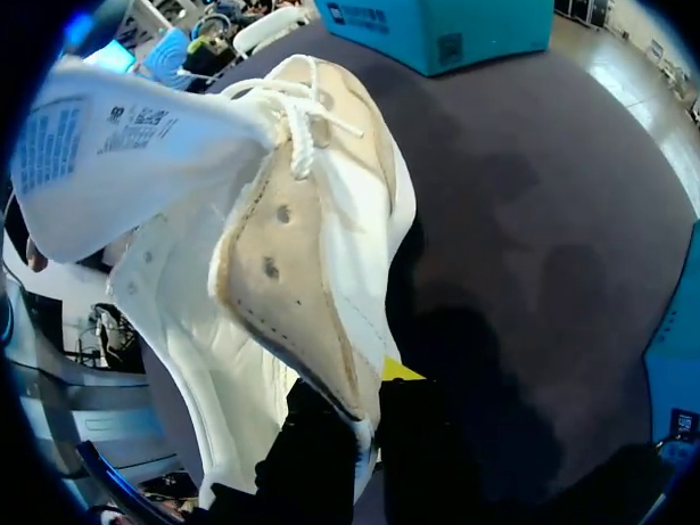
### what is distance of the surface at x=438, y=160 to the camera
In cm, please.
~19.8 centimetres

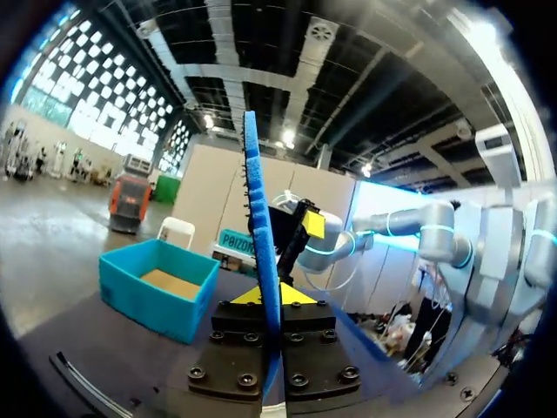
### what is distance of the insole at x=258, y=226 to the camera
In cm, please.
~7.6 centimetres

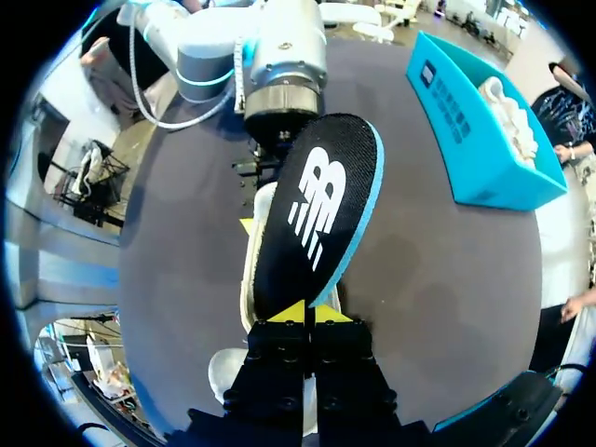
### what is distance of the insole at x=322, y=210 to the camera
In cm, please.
~9.6 centimetres

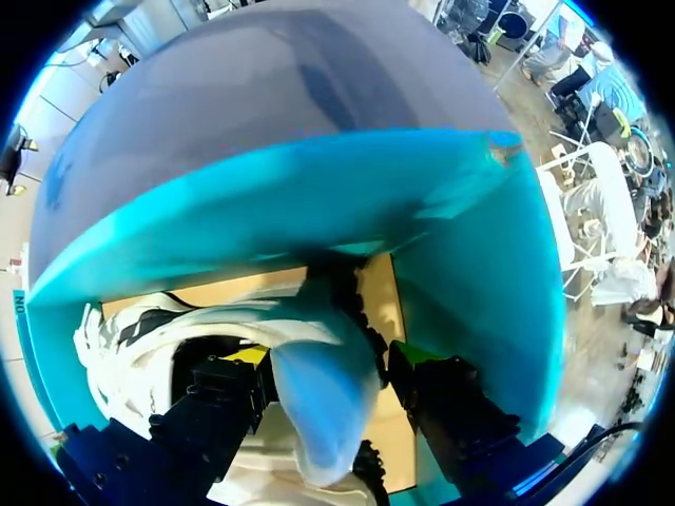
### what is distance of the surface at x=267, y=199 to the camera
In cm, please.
~5.1 centimetres

